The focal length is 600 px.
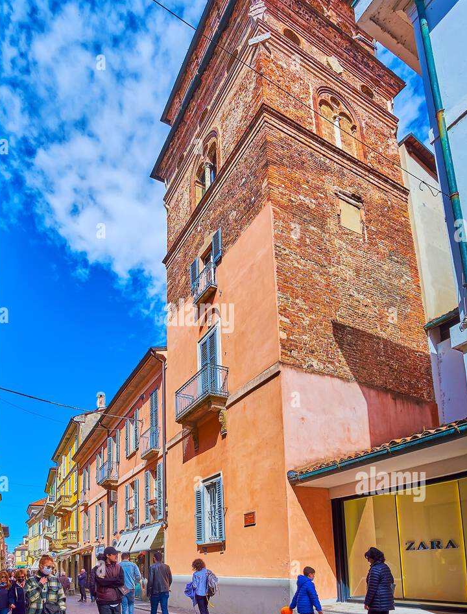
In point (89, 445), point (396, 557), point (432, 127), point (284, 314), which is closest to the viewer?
point (432, 127)

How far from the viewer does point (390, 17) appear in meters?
12.0

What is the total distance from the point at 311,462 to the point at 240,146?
9.44 metres

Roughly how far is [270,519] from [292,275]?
6022mm

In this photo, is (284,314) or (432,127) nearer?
(432,127)

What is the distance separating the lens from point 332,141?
1895 centimetres

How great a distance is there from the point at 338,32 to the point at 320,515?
15.6m

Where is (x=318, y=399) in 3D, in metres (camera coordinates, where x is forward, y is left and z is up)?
(14.56, -2.06, -2.26)

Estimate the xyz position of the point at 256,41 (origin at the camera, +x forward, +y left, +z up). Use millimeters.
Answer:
(17695, -629, 7541)

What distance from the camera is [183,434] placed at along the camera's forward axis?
1944cm

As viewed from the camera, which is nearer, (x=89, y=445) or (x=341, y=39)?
(x=341, y=39)

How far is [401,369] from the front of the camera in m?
17.3

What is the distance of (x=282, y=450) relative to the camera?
13.4 meters

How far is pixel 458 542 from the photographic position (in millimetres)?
11141

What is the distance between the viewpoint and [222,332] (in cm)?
1754

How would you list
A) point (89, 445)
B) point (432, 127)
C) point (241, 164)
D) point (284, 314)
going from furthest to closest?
point (89, 445)
point (241, 164)
point (284, 314)
point (432, 127)

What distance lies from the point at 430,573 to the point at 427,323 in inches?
325

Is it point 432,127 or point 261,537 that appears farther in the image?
point 261,537

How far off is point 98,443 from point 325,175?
2485cm

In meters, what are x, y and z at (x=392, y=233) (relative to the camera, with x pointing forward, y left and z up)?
(19.26, -4.95, 2.26)

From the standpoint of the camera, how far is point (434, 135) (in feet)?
34.2

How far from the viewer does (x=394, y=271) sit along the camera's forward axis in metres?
18.6

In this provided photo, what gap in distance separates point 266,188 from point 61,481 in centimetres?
4407
